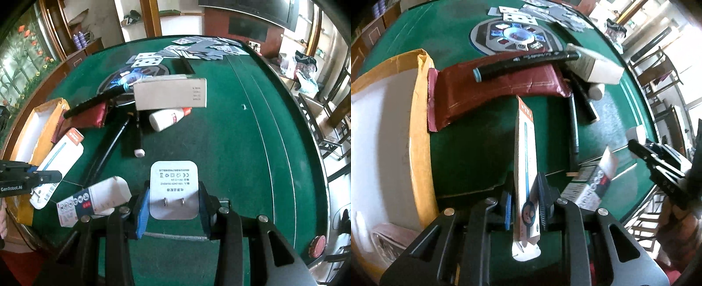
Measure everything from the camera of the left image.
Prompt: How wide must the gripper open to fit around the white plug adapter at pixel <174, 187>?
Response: Just about 3.9 centimeters.

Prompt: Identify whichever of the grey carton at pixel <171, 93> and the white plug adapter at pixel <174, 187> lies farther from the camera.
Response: The grey carton.

